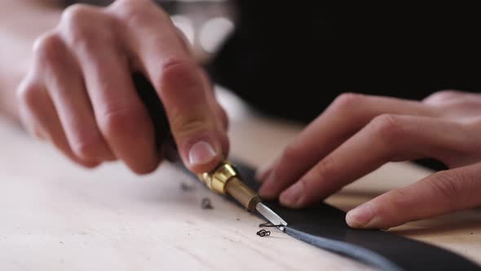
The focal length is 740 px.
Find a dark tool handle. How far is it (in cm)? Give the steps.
Pixel: (153, 108)
Endpoints: (139, 73), (174, 145)
Size in the image = √((174 - 139)² + (145 - 73)²) = 80 px
Real size ≈ 3.6 cm
Distance from the camera = focal length × real size / size in the image = 740 × 3.6 / 80 = 33.3 cm
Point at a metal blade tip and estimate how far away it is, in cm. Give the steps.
Pixel: (271, 215)
Endpoints: (257, 204), (286, 225)
Size in the image = √((286 - 257)² + (225 - 204)²) = 36 px
Real size ≈ 1.4 cm
Distance from the camera = focal length × real size / size in the image = 740 × 1.4 / 36 = 28.8 cm
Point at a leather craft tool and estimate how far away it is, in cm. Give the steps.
Pixel: (219, 173)
Endpoints: (133, 77), (281, 230)
Size in the image = √((281 - 133)² + (230 - 77)²) = 213 px
Real size ≈ 8.7 cm
Distance from the camera = focal length × real size / size in the image = 740 × 8.7 / 213 = 30.2 cm
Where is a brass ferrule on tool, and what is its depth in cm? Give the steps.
Pixel: (230, 184)
Endpoints: (205, 172), (258, 202)
Size in the image = √((258 - 205)² + (202 - 172)²) = 61 px
Real size ≈ 2.5 cm
Distance from the camera = focal length × real size / size in the image = 740 × 2.5 / 61 = 30.3 cm
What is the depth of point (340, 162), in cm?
30.2
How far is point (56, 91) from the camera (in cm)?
33.9
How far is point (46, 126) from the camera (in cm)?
35.6
